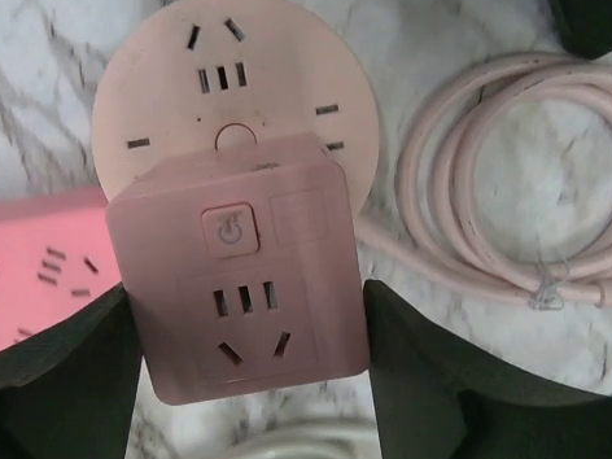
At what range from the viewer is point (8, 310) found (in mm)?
207

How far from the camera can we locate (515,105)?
0.20 metres

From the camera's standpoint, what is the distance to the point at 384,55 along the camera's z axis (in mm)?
196

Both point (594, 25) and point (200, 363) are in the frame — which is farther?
point (594, 25)

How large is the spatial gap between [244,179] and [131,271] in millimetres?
36

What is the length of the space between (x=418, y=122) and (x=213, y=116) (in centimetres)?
8.1

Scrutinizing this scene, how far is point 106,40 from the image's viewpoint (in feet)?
0.66

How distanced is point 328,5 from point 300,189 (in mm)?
108

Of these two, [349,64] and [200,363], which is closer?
[200,363]

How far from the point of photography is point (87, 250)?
19.7 centimetres

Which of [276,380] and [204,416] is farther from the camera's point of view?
[204,416]

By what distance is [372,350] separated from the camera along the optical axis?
133 mm

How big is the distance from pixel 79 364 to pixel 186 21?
0.401 feet

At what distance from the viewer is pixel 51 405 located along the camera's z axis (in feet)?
0.27

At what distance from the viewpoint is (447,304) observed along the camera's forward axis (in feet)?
0.74

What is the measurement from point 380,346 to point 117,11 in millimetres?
166

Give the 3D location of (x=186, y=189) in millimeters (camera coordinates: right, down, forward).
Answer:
(-27, -9, 114)

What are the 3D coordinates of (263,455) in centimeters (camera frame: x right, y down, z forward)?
(-2.1, 10.9, 24.5)

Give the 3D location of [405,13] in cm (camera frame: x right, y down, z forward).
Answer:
(3.7, -8.1, 19.1)

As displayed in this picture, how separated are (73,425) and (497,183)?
0.18 meters

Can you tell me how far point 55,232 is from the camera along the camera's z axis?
192 mm

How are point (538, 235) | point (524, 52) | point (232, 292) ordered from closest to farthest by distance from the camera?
1. point (232, 292)
2. point (524, 52)
3. point (538, 235)

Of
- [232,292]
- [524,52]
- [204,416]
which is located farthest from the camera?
[204,416]
